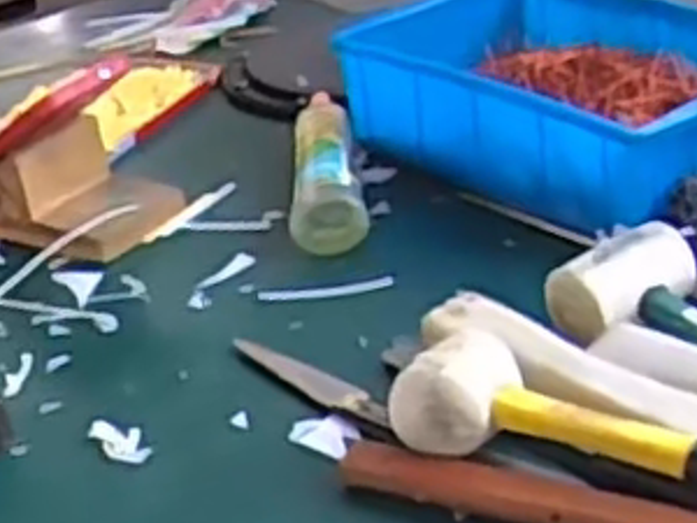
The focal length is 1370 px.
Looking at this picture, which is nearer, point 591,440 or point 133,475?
point 591,440

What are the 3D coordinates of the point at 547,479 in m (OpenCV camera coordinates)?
(0.092, 0.101, 0.630)

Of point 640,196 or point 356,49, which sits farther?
point 356,49

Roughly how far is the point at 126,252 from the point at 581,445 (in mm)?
389

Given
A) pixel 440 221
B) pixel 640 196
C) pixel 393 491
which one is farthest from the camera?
pixel 440 221

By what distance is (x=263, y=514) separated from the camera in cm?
64.5

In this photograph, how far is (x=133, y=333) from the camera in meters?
0.81

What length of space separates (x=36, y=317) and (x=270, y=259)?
0.15 m

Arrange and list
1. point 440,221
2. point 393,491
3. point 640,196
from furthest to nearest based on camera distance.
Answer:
point 440,221, point 640,196, point 393,491

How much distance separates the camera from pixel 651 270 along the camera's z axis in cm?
74.0

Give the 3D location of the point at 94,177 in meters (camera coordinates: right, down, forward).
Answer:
(-0.175, -0.058, 0.962)

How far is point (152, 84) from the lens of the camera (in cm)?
113.8

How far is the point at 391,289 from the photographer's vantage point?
82.2 centimetres

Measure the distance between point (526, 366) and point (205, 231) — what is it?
31.2 cm

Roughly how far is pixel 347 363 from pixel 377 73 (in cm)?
26.3

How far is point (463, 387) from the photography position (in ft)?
2.08

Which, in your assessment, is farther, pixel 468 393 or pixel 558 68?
pixel 558 68

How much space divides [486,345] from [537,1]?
1.471 ft

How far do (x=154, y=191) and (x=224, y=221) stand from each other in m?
0.05

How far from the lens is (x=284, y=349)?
30.97 inches

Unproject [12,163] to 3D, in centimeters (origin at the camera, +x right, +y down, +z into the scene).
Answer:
(-21.9, -6.4, 91.4)

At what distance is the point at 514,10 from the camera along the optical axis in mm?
1045

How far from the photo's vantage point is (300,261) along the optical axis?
2.858ft
